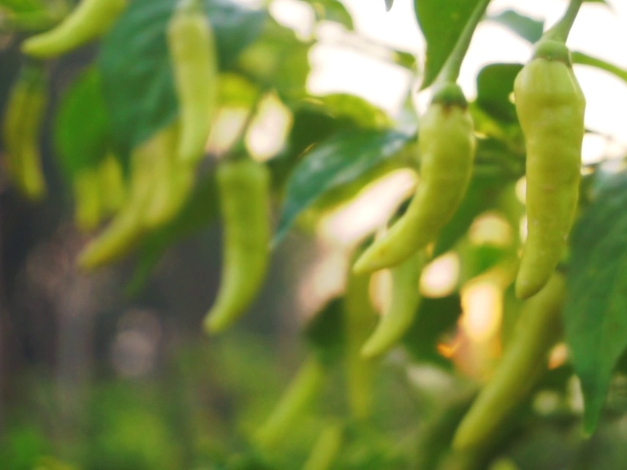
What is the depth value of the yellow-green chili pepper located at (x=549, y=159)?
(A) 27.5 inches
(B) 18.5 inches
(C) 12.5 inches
(C) 12.5 inches
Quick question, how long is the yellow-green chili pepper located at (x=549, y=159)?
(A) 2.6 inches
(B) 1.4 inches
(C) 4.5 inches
(A) 2.6 inches
